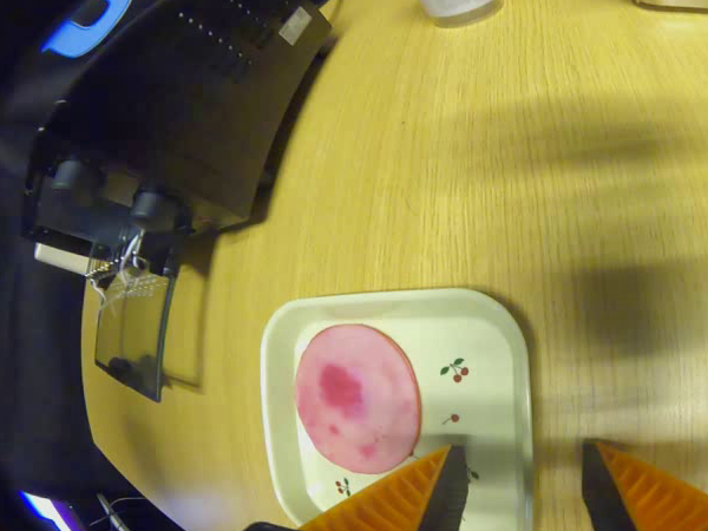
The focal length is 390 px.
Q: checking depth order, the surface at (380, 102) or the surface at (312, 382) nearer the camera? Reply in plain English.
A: The surface at (312, 382) is in front.
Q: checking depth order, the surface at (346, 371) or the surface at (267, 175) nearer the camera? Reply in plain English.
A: The surface at (346, 371) is in front.
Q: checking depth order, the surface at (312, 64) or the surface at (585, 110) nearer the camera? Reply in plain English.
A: The surface at (585, 110) is in front.
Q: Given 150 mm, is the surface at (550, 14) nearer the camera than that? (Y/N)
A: N
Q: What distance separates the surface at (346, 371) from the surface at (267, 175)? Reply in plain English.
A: I get 184 mm.
